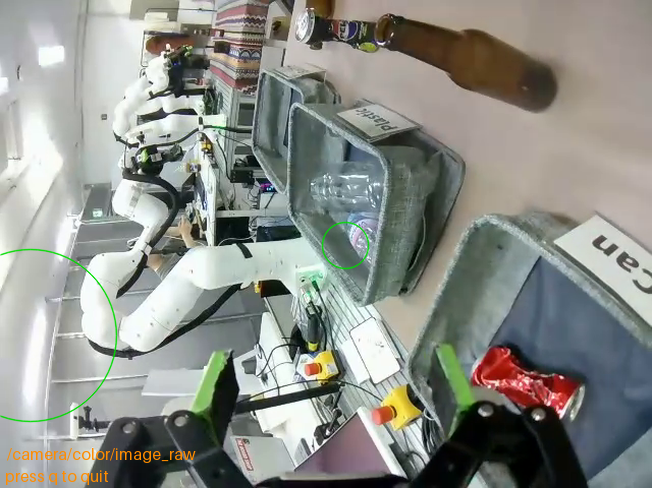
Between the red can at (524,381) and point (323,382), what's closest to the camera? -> the red can at (524,381)
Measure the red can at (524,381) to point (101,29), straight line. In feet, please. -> 18.8 ft
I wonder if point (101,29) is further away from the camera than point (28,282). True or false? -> true
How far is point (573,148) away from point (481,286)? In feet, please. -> 0.6 ft
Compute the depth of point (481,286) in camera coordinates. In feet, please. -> 1.2 ft
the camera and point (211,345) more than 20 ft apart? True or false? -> false
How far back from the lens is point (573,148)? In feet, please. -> 0.9 ft
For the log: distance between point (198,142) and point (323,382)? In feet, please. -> 7.5 ft
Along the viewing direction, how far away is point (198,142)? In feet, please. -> 8.8 ft
